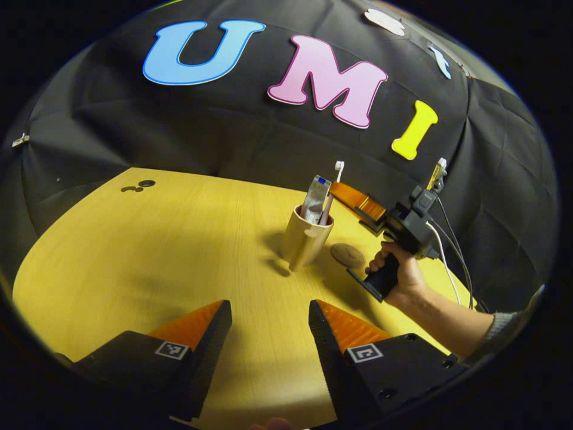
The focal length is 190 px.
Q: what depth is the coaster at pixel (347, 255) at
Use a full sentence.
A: Relative to the camera, the coaster at pixel (347, 255) sits at a depth of 0.423 m.
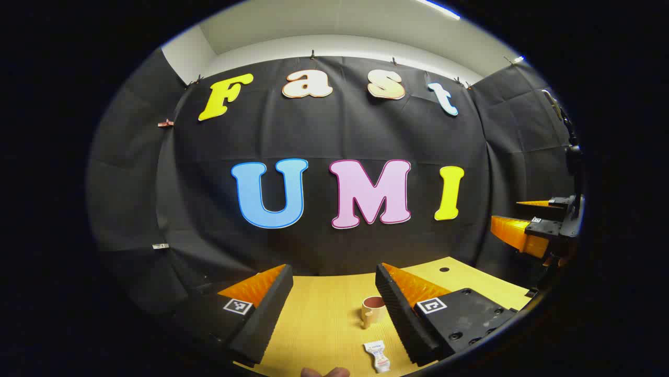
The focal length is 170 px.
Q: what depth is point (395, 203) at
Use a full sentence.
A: Relative to the camera, point (395, 203) sits at a depth of 0.671 m.
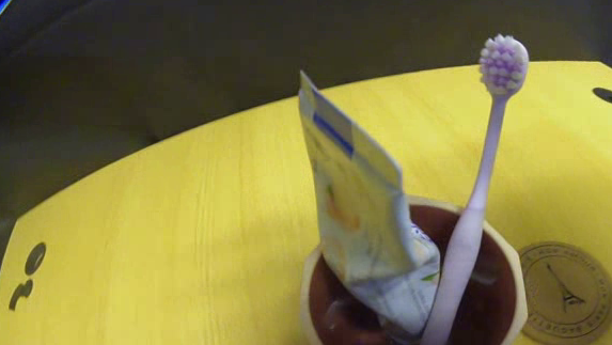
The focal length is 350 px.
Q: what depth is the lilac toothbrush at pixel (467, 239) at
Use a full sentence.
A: Relative to the camera, the lilac toothbrush at pixel (467, 239) sits at a depth of 0.104 m.
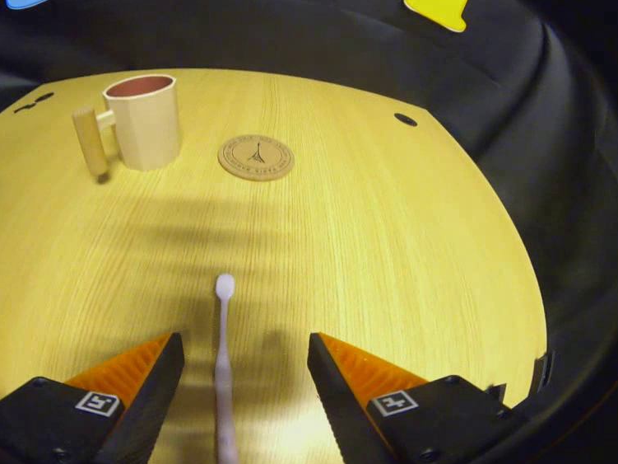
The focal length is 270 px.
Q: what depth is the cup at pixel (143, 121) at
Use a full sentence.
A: Relative to the camera, the cup at pixel (143, 121) sits at a depth of 0.199 m.
